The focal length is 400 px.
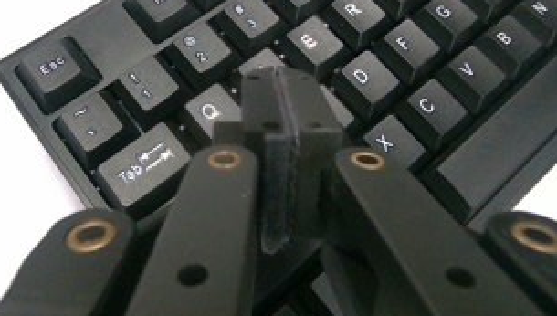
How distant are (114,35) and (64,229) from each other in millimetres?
75

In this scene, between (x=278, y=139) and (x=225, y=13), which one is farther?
(x=225, y=13)

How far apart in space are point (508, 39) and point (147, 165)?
0.117 metres

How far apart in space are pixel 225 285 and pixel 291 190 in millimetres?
35

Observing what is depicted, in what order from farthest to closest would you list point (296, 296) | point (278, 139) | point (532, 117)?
point (532, 117)
point (296, 296)
point (278, 139)

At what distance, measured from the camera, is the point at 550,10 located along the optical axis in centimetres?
13.4

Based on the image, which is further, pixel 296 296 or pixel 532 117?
pixel 532 117

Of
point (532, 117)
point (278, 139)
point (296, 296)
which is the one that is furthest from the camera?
point (532, 117)

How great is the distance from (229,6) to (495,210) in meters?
0.098

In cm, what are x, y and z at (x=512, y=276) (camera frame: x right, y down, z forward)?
(3.4, 1.7, 6.1)

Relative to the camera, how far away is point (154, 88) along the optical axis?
0.109m

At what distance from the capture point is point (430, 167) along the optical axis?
0.117 m

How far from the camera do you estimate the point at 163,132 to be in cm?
10.5

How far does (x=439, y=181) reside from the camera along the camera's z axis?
0.371 feet

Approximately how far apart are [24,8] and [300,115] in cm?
11.8

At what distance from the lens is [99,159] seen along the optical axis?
10.4 centimetres

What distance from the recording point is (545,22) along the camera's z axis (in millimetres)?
132

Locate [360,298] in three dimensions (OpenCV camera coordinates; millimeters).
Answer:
(14, 24, 71)

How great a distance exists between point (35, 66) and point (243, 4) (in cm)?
6.4

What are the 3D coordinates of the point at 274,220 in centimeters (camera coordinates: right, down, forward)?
(-0.1, 1.3, 8.6)

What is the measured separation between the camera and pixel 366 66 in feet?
0.389

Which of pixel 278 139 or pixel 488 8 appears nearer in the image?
pixel 278 139

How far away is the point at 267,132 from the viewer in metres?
0.079
